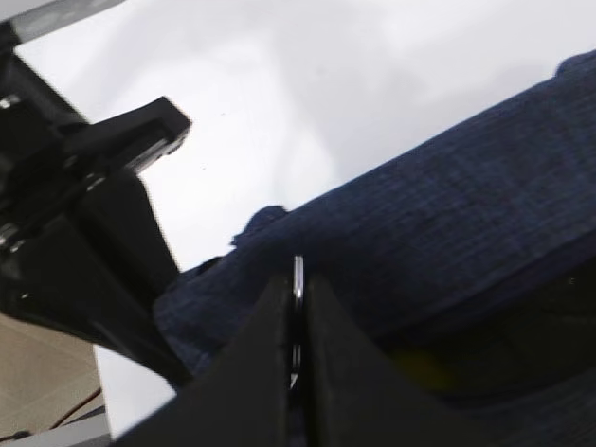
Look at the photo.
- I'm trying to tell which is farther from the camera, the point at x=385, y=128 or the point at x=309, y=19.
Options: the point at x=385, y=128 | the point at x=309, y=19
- the point at x=309, y=19
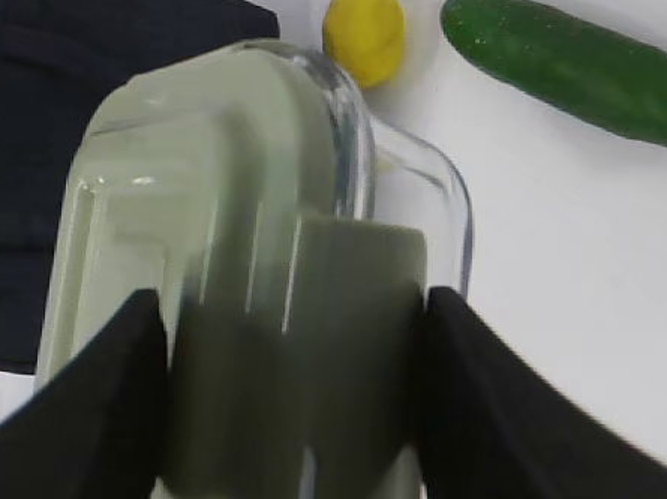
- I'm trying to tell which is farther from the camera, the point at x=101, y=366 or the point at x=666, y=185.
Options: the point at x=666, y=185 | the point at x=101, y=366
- the point at x=666, y=185
